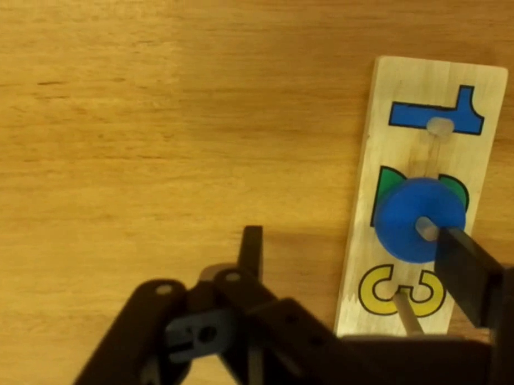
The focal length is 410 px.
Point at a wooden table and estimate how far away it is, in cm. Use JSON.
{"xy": [91, 165], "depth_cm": 19.5}
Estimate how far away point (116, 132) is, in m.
0.190
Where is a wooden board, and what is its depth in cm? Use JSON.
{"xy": [397, 147], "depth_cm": 18.3}
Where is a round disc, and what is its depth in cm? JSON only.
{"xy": [397, 214], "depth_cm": 17.9}
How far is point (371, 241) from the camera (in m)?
0.194
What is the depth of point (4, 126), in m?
0.191
